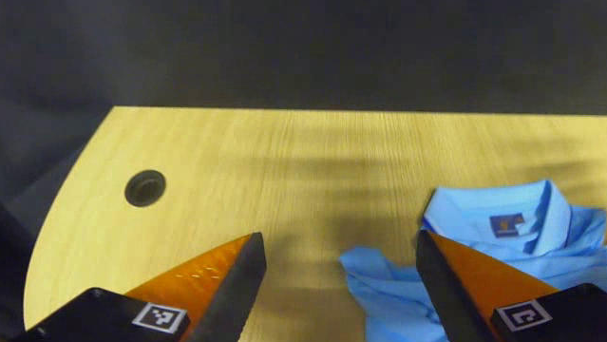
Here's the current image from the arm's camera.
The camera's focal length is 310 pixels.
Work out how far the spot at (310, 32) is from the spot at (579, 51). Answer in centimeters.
roughly 30.6 centimeters

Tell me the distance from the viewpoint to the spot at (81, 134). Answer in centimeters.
I'd say 38.8 centimeters.

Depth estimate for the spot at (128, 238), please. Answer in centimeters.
Somewhere near 28.7 centimeters.

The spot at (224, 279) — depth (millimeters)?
It's about 113 millimeters away.

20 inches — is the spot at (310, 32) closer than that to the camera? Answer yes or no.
yes

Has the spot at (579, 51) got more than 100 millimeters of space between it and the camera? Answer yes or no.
yes

